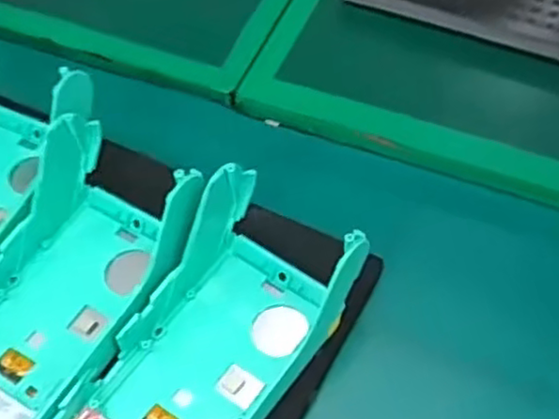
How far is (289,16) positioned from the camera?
0.471 metres

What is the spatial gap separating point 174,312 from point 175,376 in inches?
1.30

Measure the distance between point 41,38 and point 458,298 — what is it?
12.47 inches

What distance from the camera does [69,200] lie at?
37.6 cm

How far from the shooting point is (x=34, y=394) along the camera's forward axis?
327 millimetres

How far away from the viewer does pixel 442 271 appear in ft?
1.234

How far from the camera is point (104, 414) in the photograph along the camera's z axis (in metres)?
0.316

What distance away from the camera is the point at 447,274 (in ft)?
1.231

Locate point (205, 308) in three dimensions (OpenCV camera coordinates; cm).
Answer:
(-3.6, 5.1, 34.7)

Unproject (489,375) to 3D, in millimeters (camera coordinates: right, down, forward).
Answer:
(116, 92, 362)

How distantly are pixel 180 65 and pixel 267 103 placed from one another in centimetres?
6.5

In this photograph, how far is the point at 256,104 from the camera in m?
0.430

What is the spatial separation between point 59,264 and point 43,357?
51 millimetres

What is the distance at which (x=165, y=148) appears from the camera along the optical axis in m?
0.444

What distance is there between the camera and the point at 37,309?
1.161 feet

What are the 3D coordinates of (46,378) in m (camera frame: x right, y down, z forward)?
(-0.109, 0.081, 0.331)
